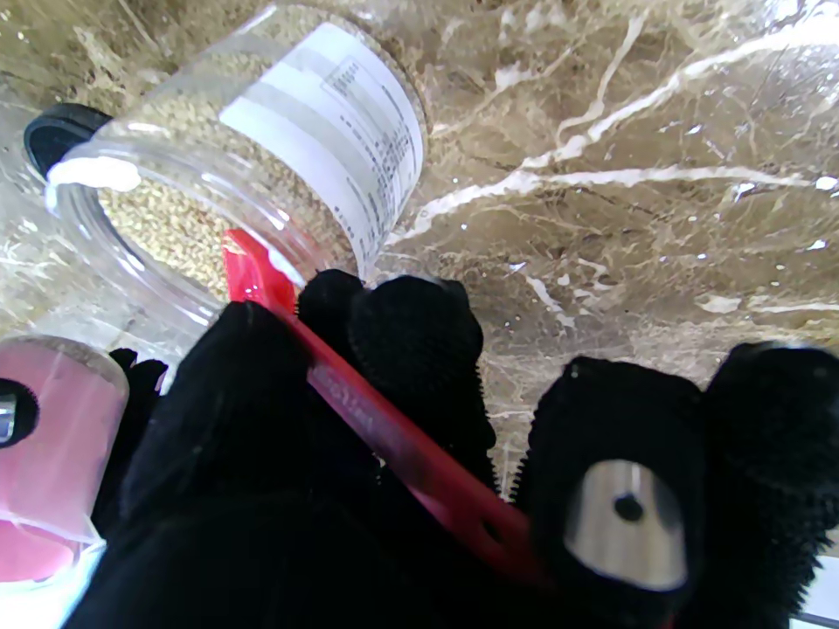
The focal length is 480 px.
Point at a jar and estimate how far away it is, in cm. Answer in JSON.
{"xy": [270, 147], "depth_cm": 12.2}
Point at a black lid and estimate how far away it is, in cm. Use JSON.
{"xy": [68, 123], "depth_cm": 22.5}
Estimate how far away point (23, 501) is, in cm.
14.4
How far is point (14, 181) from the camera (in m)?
0.299
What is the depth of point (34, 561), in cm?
16.8
